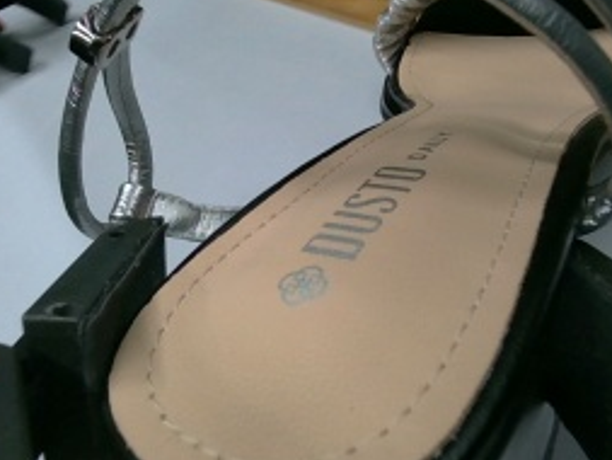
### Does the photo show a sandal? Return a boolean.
true

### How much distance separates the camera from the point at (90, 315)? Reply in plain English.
From the lens, the point at (90, 315) is about 2.7 inches away.

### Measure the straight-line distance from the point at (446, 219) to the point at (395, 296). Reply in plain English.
A straight line from the point at (446, 219) to the point at (395, 296) would be 0.8 inches long.

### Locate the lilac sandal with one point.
I can't tell, because I don't see any lilac sandal.

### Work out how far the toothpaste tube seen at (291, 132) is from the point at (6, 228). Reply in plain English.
I can't see the toothpaste tube here.

